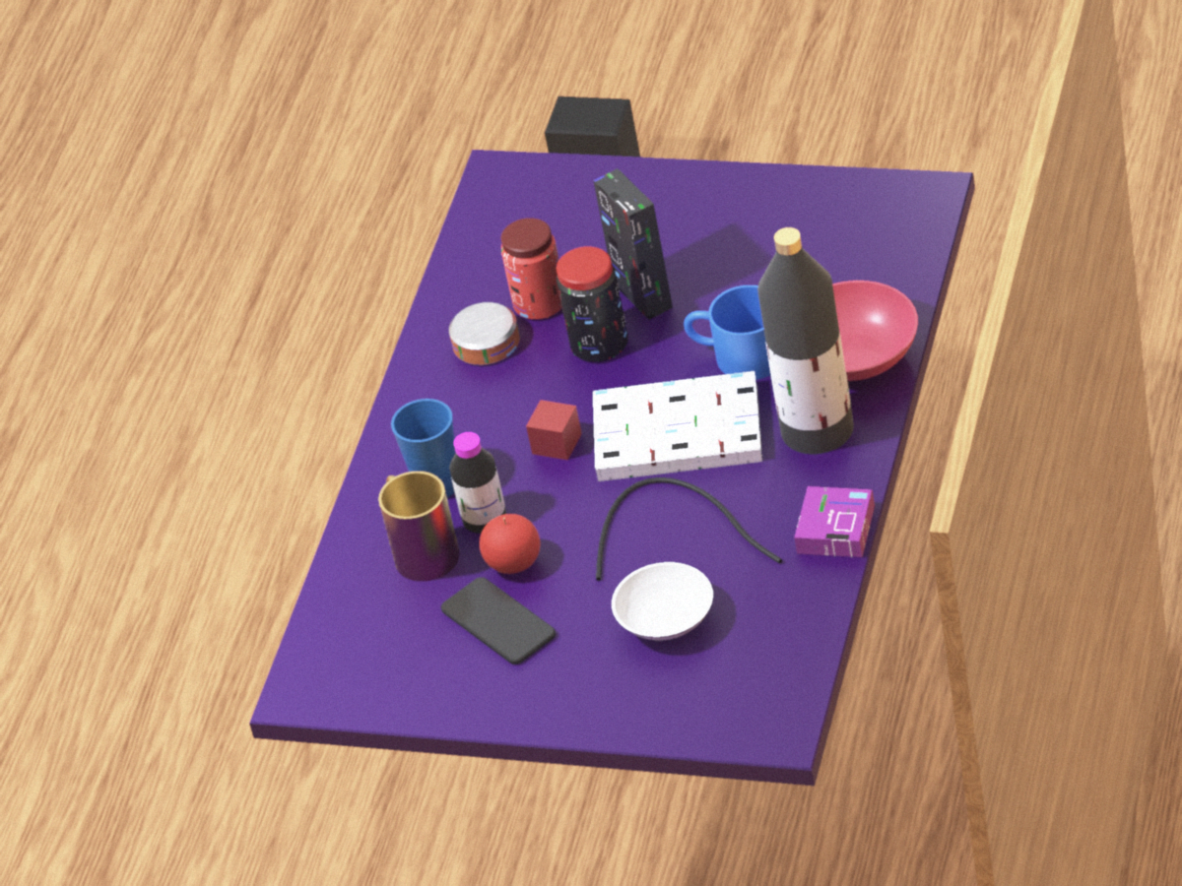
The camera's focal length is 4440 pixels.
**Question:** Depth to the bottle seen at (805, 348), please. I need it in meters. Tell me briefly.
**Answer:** The distance from the camera to the bottle seen at (805, 348) is 5.20 m.

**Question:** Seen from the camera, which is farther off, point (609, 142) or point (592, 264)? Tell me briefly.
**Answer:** Between point (592, 264) and point (609, 142), the one that lies farther from the camera is point (609, 142).

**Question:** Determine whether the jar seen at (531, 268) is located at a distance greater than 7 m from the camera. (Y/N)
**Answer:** N

